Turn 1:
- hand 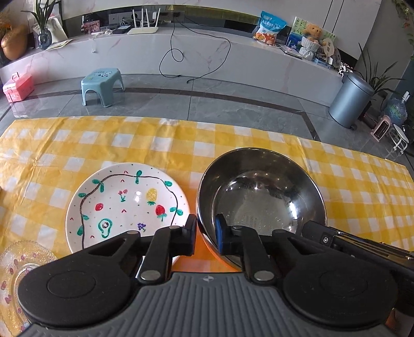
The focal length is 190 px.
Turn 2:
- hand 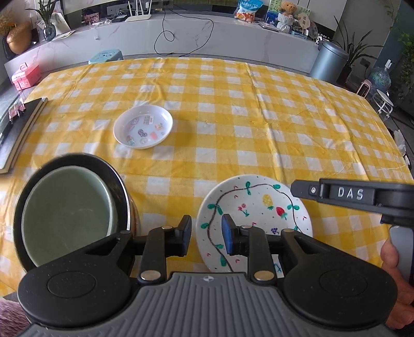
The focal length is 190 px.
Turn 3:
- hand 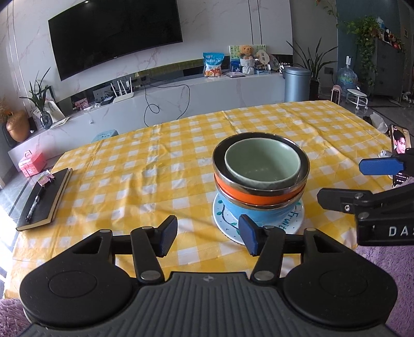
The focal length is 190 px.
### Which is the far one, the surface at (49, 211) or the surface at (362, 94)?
surface at (362, 94)

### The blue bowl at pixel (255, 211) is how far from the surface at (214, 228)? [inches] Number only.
4.0

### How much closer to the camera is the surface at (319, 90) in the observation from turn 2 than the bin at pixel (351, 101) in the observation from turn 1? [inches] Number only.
22.7

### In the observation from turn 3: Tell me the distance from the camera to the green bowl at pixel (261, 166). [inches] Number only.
10.5

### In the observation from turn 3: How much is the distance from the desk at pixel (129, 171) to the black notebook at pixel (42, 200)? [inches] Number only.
10.2

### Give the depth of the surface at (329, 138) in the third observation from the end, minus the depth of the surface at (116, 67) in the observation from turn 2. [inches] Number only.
24.9

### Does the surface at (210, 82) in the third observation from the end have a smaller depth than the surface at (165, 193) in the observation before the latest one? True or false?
false

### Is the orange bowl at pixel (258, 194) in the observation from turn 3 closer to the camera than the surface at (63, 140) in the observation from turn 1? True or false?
true

